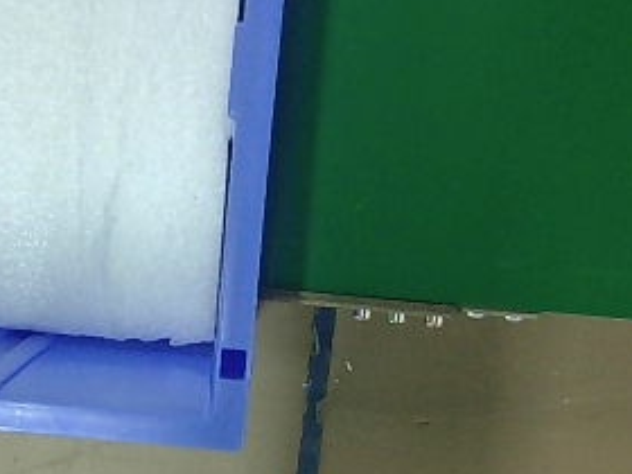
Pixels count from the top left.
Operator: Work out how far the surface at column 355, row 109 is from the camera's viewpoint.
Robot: 16.6 in
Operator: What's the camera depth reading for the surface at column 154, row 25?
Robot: 17.6 in
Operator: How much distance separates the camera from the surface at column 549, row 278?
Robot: 16.9 in
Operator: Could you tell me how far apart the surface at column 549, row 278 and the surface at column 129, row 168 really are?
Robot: 7.0 in
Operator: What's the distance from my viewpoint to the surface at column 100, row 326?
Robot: 17.7 in
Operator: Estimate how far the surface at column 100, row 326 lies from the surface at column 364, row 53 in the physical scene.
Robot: 6.3 in
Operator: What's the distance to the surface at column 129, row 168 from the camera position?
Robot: 17.6 in
